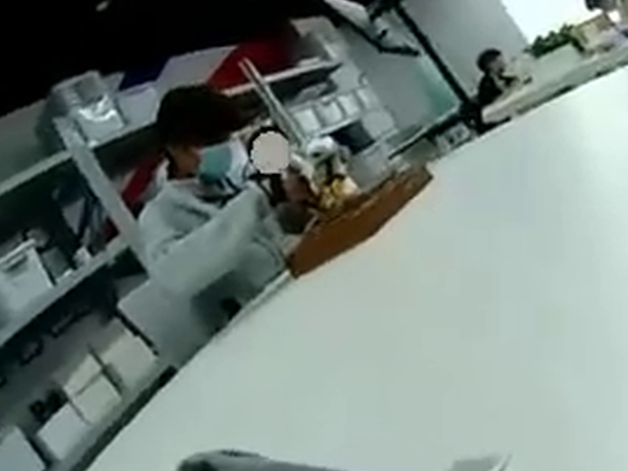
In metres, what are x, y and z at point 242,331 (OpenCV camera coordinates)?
(-0.138, 0.175, 0.925)

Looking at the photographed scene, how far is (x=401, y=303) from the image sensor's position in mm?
444

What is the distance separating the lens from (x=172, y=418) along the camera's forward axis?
0.67 meters

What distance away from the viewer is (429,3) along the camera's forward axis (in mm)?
5373

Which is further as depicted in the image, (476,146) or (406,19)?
(406,19)

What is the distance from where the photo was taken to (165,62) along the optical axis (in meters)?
3.92

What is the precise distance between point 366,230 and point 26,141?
2.74 m

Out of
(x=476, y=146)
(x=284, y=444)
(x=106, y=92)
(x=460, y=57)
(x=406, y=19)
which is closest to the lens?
(x=284, y=444)

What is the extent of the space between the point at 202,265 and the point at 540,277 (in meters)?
0.91

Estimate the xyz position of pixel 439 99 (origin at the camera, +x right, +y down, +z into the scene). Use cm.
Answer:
(45.0, -53.2, 181.8)

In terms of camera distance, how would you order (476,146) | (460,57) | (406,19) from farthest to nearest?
(460,57), (406,19), (476,146)

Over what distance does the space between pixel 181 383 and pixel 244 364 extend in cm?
30.2

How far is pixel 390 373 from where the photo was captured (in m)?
0.32

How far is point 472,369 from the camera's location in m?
0.26

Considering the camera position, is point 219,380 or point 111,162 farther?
point 111,162

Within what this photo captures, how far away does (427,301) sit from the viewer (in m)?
0.41

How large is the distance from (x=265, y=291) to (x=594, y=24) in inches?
112.51

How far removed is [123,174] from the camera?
3.10m

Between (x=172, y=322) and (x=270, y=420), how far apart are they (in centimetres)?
107.8

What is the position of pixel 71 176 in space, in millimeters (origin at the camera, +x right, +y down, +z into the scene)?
(-1365, -387, 2548)

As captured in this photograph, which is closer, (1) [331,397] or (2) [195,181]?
(1) [331,397]

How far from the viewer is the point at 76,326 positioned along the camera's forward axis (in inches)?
100.53

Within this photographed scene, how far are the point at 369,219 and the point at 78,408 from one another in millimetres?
1812
